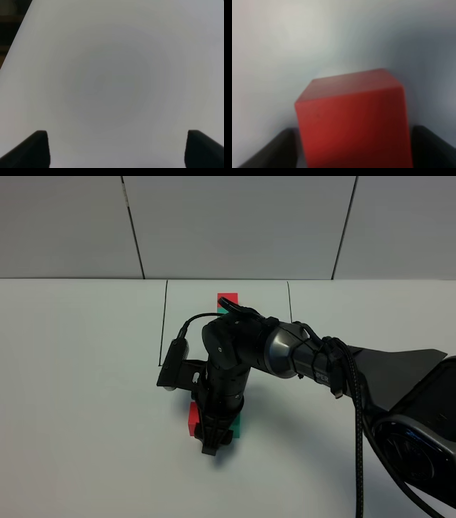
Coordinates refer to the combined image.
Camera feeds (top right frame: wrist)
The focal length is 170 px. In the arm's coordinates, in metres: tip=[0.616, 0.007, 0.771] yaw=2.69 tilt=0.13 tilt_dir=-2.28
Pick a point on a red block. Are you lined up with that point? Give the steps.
Red block: pixel (352, 119)
Spot straight below the gripper: (350, 130)
Gap right in the picture ≈ -0.002 m
Gap up in the picture ≈ 0.028 m
Picture right, in the arm's axes = (cos(yaw), sin(yaw)) = (cos(2.69), sin(2.69)) = (-0.900, 0.436)
Picture up, in the arm's axes = (-sin(yaw), cos(yaw)) = (-0.436, -0.900)
Move = gap right · picture right + gap up · picture up = -0.002 · (-0.900, 0.436) + 0.028 · (-0.436, -0.900) = (-0.010, -0.026) m
New position = tip + move = (0.616, 0.007) + (-0.010, -0.026) = (0.606, -0.019) m
Distance to move = √((-0.010)² + (-0.026)²) = 0.028 m
Lined up (within 0.02 m)? 0.028 ≥ 0.02, so no
